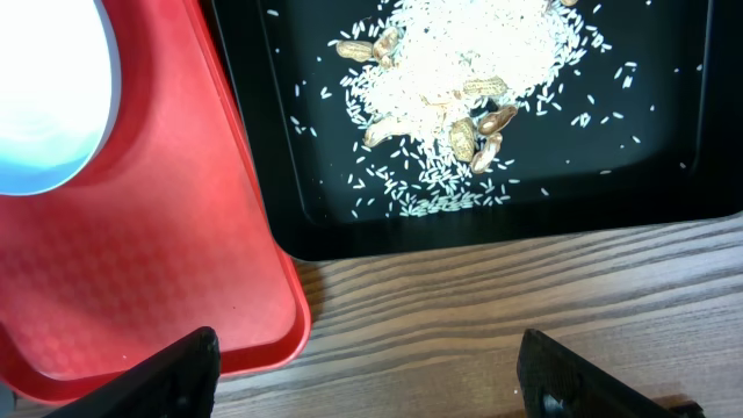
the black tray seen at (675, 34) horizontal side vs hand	Right
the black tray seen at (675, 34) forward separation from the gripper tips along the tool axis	16 cm
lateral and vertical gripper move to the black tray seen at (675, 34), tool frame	Right by 17 cm; up by 7 cm
